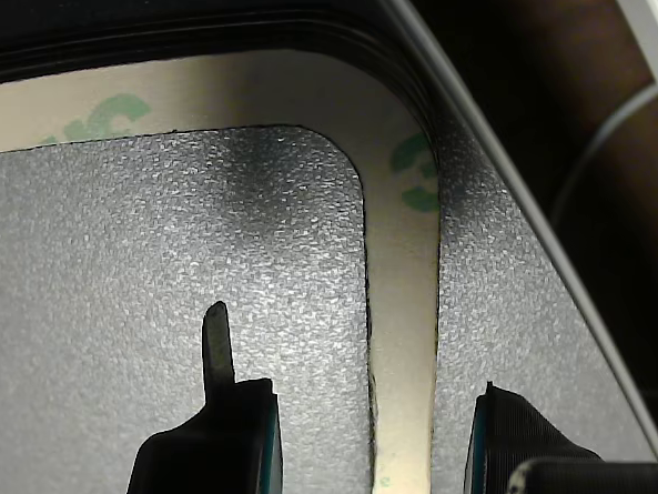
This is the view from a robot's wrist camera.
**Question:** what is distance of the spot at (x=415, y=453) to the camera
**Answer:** 13.4 centimetres

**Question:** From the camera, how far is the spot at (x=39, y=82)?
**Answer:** 9.8 centimetres

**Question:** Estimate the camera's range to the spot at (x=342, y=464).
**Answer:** 17.8 centimetres

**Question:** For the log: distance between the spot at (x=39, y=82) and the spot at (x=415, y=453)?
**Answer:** 9.0 centimetres

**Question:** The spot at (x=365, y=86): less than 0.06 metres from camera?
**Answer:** no

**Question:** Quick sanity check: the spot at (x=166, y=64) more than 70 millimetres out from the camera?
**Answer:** yes

